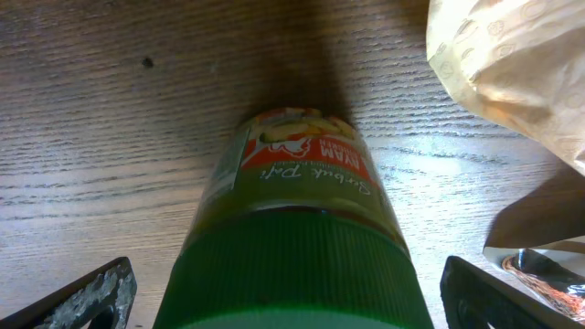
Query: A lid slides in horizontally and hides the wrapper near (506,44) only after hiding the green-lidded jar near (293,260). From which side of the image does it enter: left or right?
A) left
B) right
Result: A
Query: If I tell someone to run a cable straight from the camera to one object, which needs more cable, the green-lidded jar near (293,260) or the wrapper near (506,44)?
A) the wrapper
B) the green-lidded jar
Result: A
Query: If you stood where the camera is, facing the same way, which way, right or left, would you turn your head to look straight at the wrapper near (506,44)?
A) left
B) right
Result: B
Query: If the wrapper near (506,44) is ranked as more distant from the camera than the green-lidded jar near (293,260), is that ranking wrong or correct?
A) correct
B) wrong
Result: A
